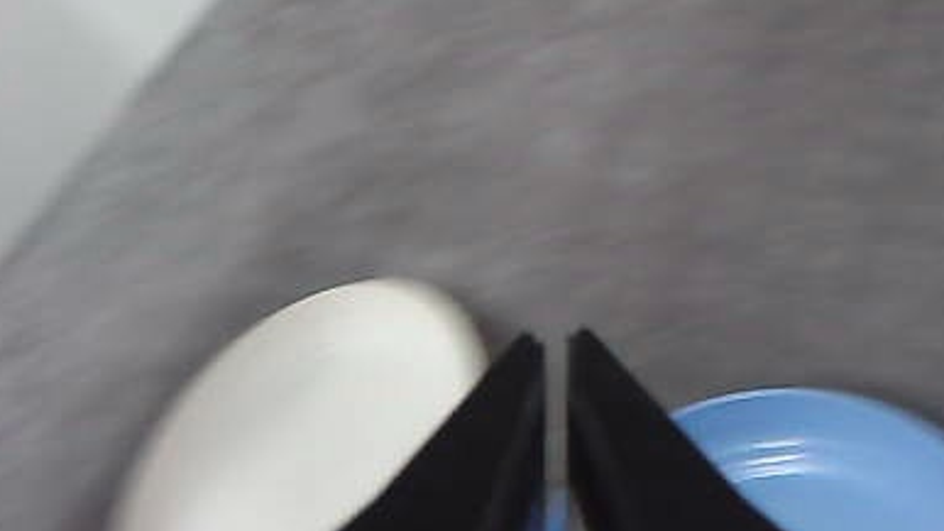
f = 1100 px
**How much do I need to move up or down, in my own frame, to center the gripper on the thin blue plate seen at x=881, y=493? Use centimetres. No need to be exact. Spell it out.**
nineteen centimetres down

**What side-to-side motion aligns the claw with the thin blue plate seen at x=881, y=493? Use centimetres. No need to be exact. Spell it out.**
eleven centimetres to the right

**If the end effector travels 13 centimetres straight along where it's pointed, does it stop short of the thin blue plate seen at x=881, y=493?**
yes

